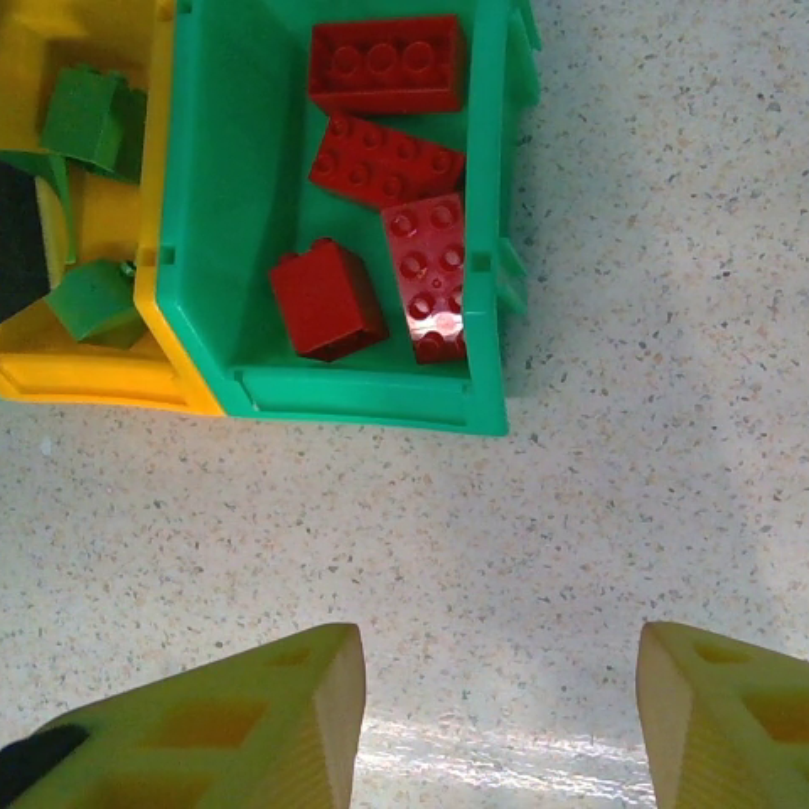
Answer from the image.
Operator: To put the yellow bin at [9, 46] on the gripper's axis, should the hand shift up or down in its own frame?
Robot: To aim directly at the yellow bin at [9, 46], the end effector must shift, in its own frame, up.
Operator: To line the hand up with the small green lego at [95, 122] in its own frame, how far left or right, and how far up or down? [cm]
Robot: You'd move 17.8 centimeters to the left and 5.9 centimeters up.
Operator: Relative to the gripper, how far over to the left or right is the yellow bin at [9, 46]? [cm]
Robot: Something like 21.2 centimeters to the left.
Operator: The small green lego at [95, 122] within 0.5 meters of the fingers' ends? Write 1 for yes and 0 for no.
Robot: 1
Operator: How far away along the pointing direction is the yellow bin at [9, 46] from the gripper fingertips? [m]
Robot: 0.258 meters from the fingertips.
